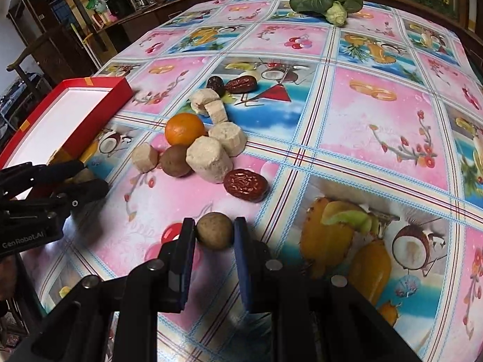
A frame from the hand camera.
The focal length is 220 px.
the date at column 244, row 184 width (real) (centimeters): 1.9
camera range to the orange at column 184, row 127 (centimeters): 16.0
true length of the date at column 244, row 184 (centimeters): 2.8
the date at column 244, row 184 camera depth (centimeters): 13.0
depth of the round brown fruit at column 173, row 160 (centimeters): 15.1
